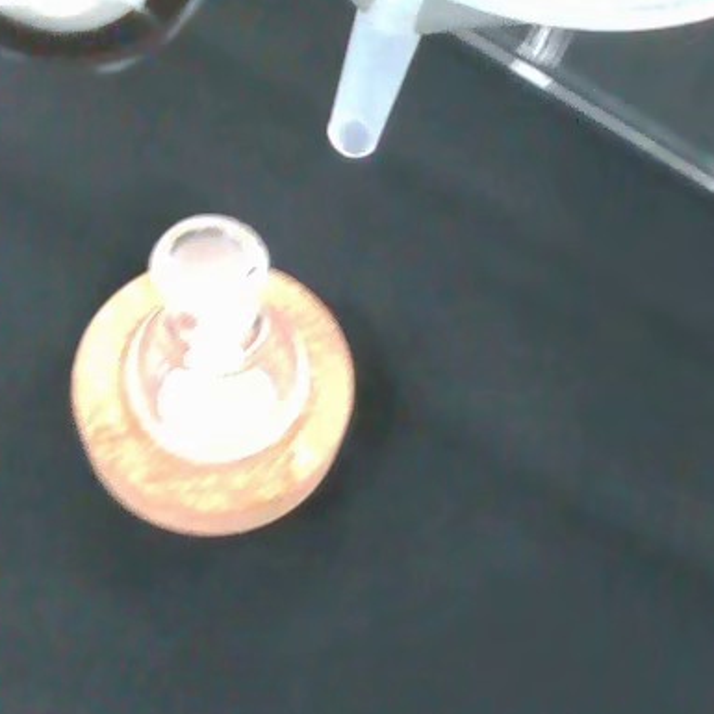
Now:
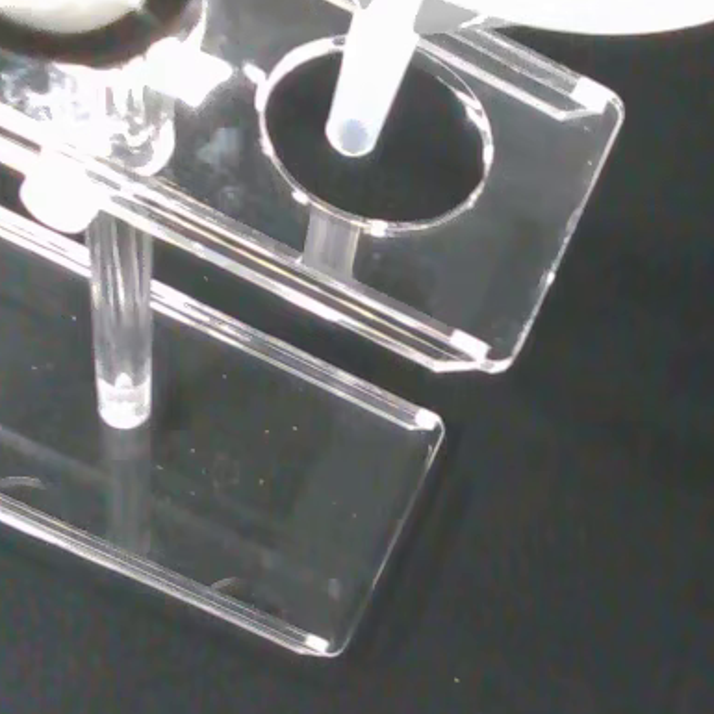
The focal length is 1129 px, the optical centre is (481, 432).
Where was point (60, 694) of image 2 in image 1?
[546, 186]
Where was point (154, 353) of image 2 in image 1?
out of view
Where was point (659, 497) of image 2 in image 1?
out of view
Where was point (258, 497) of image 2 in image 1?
[686, 59]
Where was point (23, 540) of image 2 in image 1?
[508, 68]
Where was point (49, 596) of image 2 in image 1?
[531, 113]
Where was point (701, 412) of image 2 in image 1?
out of view
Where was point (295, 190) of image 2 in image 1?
out of view
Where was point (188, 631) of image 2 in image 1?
[637, 155]
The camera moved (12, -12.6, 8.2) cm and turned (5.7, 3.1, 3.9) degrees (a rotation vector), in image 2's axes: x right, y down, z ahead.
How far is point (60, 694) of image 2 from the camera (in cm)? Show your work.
Match in image 1: (546, 186)
Lens distortion: small
Corrected for the turn = (546, 186) rotated by (-5.7, -3.1, -3.9) degrees = (471, 300)
Disparity in x = 471 - 60 = 411 px
Pixels from centre = 471 - 481 = -10 px
Depth = (focal length * move right - pixels from centre * move ahead) / disparity = (1129 * 12 - (-10) * 8.2) / 411 = (13548 - (-82)) / 411 = 13630 / 411 = 33.2 cm
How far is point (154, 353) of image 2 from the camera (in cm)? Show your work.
Match in image 1: out of view, so can't triangulate
Depth ~ 38.7 cm
